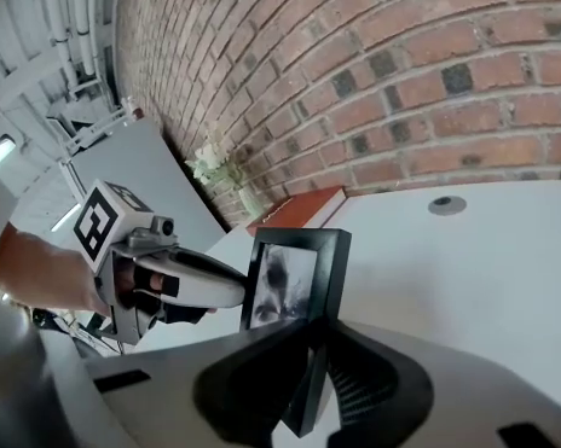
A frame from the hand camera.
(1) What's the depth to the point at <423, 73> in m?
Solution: 0.17 m.
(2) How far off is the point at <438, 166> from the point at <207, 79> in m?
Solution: 0.68 m.
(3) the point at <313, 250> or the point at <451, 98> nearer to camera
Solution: The point at <313, 250>.
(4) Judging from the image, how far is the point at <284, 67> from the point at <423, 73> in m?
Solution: 0.27 m.
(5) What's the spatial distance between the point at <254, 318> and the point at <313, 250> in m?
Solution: 0.09 m.
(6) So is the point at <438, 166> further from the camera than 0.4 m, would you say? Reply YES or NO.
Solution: NO.
